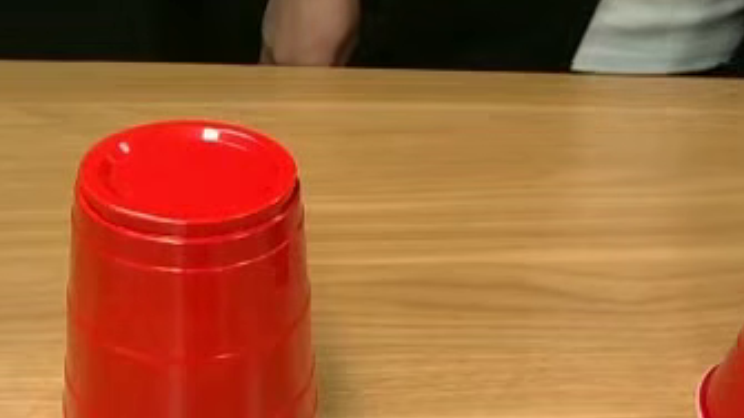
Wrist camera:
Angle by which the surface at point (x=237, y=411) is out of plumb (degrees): 8
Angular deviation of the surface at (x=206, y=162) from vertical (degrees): 89
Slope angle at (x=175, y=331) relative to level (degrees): 82
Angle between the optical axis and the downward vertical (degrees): 60
